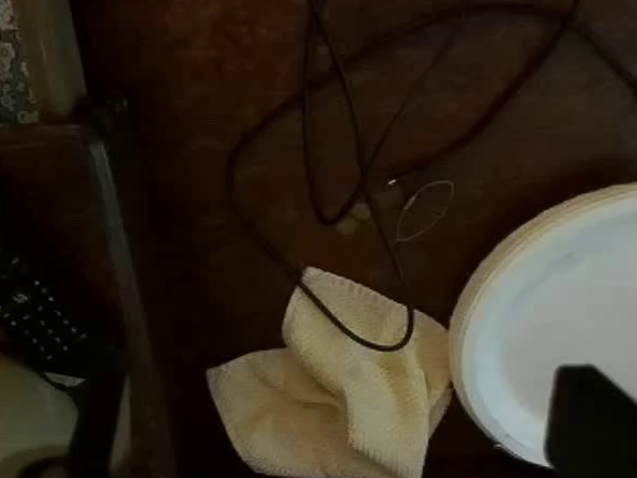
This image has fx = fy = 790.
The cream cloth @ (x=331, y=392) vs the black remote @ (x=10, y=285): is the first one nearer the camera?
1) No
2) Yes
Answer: 1)
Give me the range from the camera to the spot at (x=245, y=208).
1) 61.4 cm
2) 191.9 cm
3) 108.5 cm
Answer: 1)
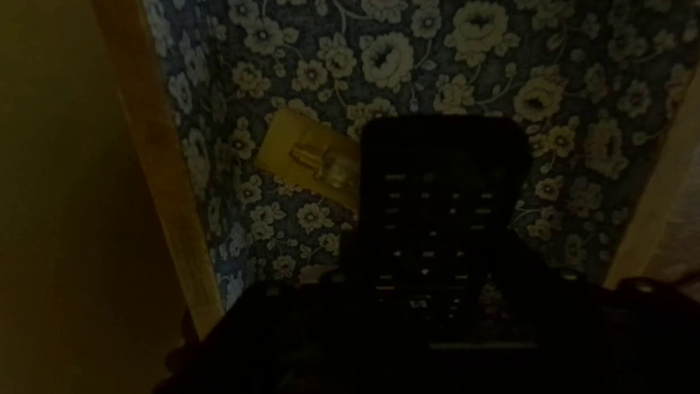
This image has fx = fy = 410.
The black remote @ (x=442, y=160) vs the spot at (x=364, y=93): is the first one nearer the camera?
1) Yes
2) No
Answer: 1)
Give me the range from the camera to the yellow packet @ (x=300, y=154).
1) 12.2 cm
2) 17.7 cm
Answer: 2)
